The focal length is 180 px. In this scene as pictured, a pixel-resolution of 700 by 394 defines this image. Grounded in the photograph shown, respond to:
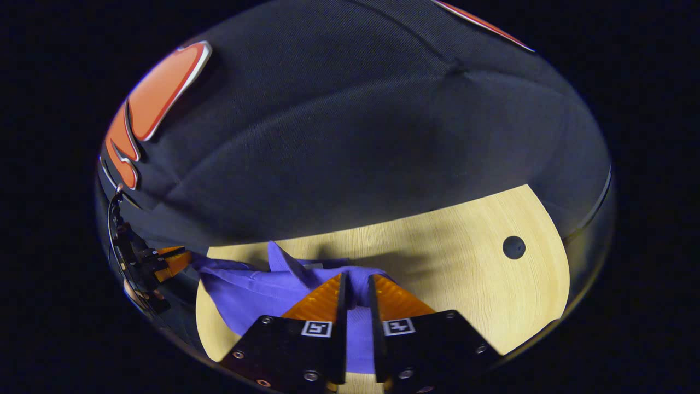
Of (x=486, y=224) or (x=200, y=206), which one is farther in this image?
(x=486, y=224)

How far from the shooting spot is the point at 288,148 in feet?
0.527

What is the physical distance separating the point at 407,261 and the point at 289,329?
27.7cm

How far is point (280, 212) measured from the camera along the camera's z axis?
0.923 feet

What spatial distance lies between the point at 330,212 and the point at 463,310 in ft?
0.993

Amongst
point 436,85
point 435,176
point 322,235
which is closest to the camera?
point 436,85

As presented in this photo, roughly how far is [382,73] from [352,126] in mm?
64

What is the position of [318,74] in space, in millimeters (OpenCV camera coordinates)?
(-24, -108, 95)

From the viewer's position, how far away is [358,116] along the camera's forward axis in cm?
13.7

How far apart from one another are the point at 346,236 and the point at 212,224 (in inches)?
12.52

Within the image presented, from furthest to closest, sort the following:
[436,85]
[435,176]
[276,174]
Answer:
[435,176], [276,174], [436,85]

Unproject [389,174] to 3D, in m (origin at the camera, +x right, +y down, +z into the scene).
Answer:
(0.048, -0.040, 0.216)

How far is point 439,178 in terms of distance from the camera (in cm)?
23.1

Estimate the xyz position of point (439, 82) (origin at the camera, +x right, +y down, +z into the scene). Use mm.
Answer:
(76, -116, 101)

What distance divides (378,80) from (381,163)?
10.8 centimetres

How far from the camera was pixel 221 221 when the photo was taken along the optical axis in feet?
0.975

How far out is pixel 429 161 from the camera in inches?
7.75

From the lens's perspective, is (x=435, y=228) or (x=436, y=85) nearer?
(x=436, y=85)

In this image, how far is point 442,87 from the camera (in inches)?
4.16

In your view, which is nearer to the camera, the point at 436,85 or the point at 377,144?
the point at 436,85

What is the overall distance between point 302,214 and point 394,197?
0.526ft

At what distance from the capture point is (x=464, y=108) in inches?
4.85

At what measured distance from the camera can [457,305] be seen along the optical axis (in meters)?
0.199
